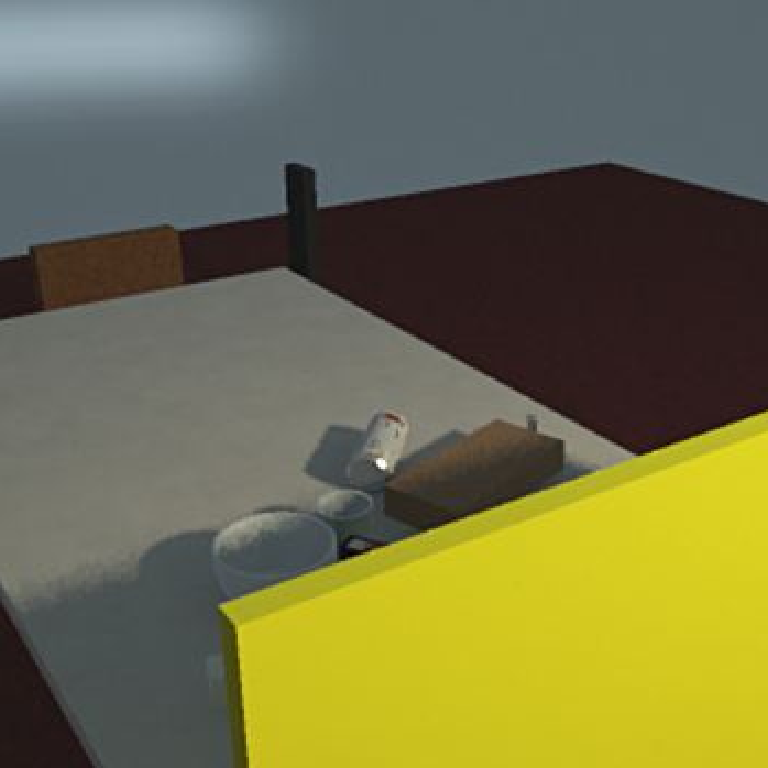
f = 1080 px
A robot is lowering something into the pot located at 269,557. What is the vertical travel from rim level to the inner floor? 5.9 cm
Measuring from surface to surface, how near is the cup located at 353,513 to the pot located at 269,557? 1.5 cm
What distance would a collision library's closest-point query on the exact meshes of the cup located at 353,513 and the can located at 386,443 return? 8.9 cm
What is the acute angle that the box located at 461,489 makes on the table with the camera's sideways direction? 50 degrees
